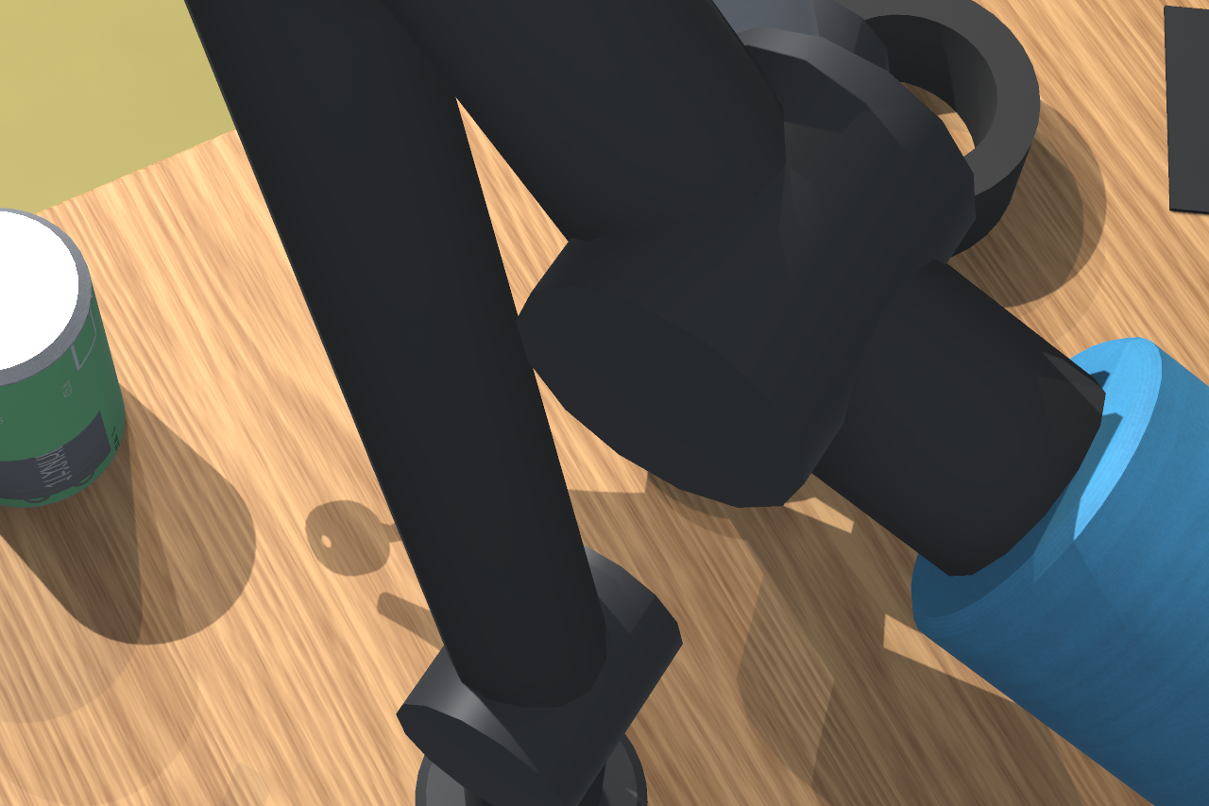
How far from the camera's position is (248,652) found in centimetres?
95.8

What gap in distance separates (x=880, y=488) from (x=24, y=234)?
1.655ft

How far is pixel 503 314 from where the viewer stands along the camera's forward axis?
0.621 meters

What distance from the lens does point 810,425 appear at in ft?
1.516

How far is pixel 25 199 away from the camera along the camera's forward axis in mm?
1736

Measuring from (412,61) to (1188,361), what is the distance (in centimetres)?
57.7

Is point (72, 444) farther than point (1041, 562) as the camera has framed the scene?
Yes

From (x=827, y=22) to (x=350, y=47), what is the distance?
1.249 ft

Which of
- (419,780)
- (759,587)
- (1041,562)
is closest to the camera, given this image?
(1041,562)

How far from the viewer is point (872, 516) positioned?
0.500 m

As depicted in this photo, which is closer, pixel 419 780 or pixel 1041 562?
pixel 1041 562

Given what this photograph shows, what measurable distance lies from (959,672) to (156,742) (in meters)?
0.306

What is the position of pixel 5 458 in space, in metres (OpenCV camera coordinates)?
(-0.222, 0.021, 0.936)

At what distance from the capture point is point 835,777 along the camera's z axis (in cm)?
94.8

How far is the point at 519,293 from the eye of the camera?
1.035 meters

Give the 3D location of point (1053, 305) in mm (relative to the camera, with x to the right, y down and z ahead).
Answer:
(186, -40, 1045)

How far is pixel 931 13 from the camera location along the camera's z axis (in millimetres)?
1050

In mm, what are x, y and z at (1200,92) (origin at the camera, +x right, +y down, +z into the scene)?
(258, -135, 1094)

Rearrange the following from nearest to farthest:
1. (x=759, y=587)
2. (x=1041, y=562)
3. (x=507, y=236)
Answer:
(x=1041, y=562)
(x=759, y=587)
(x=507, y=236)

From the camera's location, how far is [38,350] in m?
0.889

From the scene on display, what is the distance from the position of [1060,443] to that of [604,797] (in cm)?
45.1

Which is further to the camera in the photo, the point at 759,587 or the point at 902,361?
the point at 759,587

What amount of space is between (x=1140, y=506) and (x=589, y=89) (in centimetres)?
12.9
